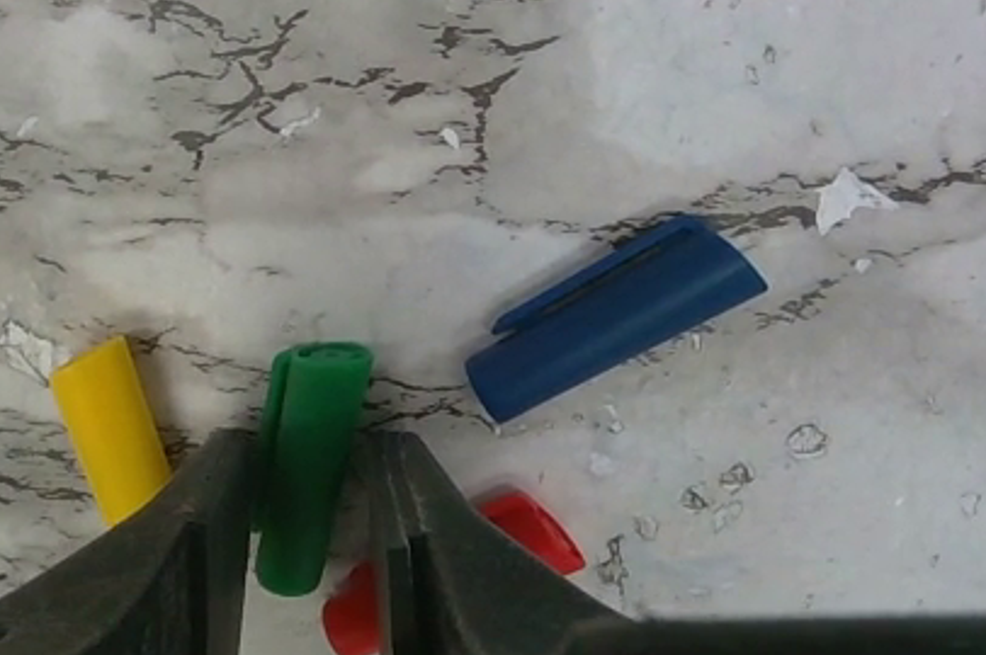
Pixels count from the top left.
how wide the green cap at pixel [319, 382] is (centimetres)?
That'd be about 1.3 cm.
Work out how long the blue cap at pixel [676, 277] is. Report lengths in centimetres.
4.0 cm or so.
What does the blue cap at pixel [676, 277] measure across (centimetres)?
1.4 cm
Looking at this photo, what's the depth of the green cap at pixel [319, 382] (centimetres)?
Around 14.0 cm.
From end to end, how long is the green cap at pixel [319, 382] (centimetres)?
Roughly 4.1 cm at its longest.
